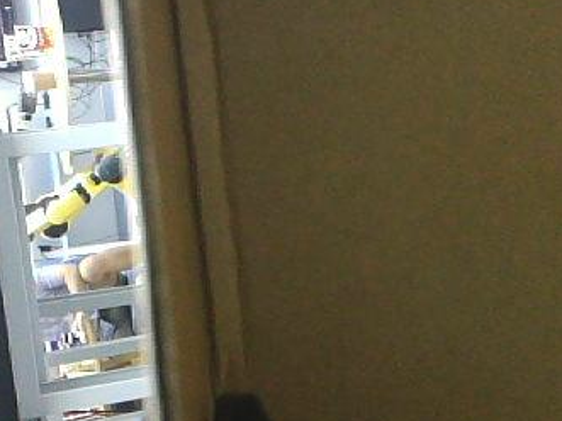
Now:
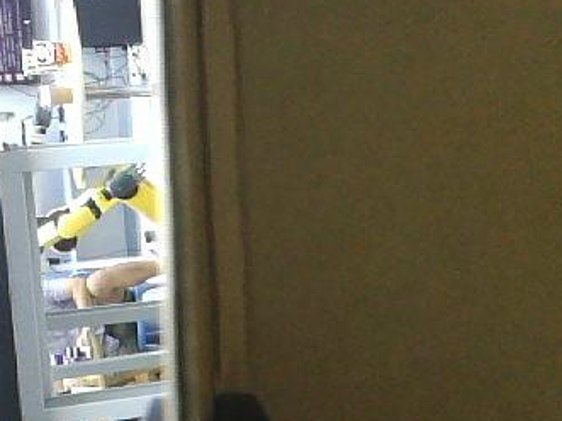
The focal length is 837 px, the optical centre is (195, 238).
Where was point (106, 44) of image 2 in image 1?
[88, 29]
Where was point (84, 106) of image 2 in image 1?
[69, 91]
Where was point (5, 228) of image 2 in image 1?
out of view
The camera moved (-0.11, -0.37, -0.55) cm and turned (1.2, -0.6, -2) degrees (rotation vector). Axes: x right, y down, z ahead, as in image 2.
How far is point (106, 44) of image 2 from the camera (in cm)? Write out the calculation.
In image 1: (88, 29)
Lens distortion: small
Corrected for the turn = (88, 29) rotated by (-1.2, 0.6, 2) degrees = (104, 44)
Shift in x = 104 - 106 = -2 px, too small to triangulate
Estimated depth ≈ 355.4 cm
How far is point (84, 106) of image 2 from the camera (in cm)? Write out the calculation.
In image 1: (69, 91)
Lens distortion: small
Corrected for the turn = (69, 91) rotated by (-1.2, 0.6, 2) degrees = (83, 105)
Shift in x = 83 - 84 = -1 px, too small to triangulate
Estimated depth ≈ 343.7 cm
